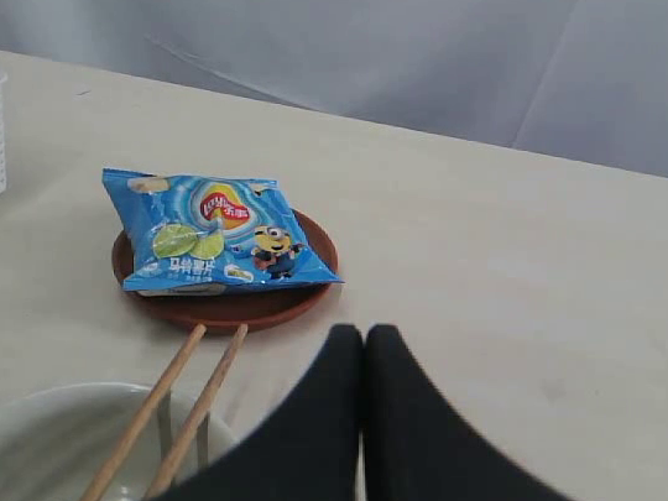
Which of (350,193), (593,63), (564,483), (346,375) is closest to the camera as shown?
(346,375)

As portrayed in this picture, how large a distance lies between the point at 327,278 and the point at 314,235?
85mm

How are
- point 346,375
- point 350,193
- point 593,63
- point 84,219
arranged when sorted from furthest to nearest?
point 593,63, point 350,193, point 84,219, point 346,375

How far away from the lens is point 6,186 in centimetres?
49.1

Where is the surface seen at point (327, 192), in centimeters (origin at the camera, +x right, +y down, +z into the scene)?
(-0.6, -5.3, 55.2)

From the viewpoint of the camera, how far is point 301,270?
0.386 metres

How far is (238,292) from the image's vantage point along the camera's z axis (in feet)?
1.257

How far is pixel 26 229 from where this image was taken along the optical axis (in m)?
0.448

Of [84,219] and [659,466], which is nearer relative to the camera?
[659,466]

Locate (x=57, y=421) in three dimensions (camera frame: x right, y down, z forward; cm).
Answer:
(-12.5, 7.7, 28.7)

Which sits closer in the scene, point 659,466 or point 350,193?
point 659,466

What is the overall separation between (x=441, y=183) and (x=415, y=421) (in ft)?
1.751

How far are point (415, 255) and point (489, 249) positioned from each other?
0.070m

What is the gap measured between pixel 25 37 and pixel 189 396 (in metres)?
0.760

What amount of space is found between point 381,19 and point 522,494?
2.665 feet

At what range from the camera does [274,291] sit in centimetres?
42.4

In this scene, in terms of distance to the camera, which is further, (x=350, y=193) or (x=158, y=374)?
(x=350, y=193)

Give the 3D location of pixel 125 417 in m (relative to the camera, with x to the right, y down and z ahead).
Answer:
(-0.098, 0.079, 0.298)

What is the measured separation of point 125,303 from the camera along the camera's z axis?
40.0 cm

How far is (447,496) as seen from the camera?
0.063 m

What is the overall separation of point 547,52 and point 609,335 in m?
0.468

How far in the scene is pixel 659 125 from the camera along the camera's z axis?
31.44 inches

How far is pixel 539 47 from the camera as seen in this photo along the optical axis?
77.4 centimetres
